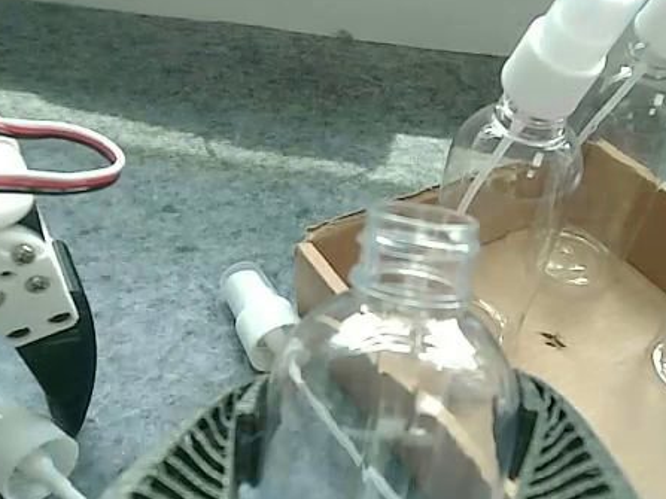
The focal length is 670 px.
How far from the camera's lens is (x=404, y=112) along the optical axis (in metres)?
0.374

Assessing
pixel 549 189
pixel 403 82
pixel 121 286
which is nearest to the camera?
pixel 549 189

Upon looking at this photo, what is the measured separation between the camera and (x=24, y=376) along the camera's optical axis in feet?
0.773

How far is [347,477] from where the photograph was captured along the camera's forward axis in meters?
0.096

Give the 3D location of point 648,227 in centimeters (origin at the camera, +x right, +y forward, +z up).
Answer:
(13.4, 27.8, 1.0)

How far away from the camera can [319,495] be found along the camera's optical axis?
9.8 centimetres

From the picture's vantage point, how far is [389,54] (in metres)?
0.422

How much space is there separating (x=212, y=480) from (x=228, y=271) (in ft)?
0.573

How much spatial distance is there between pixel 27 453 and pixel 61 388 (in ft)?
0.064

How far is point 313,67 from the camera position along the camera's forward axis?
0.403 meters

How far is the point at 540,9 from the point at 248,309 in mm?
286

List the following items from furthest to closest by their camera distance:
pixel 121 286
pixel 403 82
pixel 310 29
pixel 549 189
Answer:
1. pixel 310 29
2. pixel 403 82
3. pixel 121 286
4. pixel 549 189

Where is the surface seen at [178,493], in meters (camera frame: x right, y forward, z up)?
(-0.020, 0.089, -0.032)

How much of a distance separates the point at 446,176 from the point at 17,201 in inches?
4.74

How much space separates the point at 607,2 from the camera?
15.1 cm

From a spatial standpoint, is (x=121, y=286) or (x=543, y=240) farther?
(x=121, y=286)

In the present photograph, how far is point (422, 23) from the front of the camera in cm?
42.2

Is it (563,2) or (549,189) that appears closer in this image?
(563,2)

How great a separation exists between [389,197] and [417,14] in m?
0.159

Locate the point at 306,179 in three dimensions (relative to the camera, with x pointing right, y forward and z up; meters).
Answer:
(-0.013, 0.325, 0.034)

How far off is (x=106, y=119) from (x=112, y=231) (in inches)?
3.41

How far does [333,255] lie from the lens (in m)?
0.244

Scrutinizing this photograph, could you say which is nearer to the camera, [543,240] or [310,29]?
[543,240]
